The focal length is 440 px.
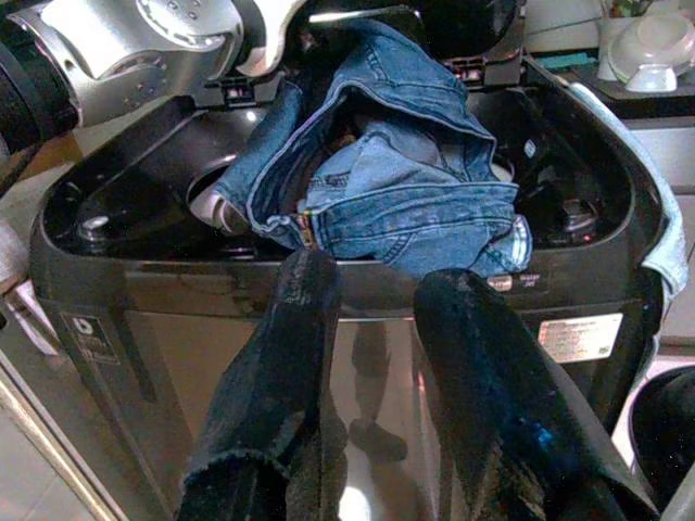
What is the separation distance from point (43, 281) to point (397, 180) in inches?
13.27

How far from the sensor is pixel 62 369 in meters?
0.468

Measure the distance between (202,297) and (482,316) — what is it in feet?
1.092

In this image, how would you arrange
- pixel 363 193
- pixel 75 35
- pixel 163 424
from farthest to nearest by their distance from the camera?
pixel 163 424 → pixel 363 193 → pixel 75 35

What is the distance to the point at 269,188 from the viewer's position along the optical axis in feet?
1.143

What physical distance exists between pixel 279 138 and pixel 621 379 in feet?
1.203

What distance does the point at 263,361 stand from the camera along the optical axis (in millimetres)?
63

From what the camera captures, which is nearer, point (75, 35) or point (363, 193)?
point (75, 35)

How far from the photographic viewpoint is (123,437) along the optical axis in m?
0.515

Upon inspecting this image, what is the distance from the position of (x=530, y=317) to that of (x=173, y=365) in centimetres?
33.5

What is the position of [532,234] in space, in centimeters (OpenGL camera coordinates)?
(15.0, 1.6, -34.9)

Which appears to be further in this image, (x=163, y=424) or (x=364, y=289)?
(x=163, y=424)

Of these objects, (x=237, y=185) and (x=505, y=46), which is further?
(x=505, y=46)

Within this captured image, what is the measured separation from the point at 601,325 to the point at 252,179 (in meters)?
0.304

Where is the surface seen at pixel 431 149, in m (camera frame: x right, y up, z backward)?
(0.076, 0.095, -0.389)

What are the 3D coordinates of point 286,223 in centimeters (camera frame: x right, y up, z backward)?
(-4.5, 2.4, -32.5)

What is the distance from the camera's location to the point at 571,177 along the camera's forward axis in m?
0.397

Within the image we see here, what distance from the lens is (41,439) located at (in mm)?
474

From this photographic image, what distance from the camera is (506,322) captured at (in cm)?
7.4

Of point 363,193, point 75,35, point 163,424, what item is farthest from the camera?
point 163,424

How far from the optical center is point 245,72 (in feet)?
1.123

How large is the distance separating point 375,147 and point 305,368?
293 mm

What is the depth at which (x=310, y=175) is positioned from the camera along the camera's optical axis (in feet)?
1.210
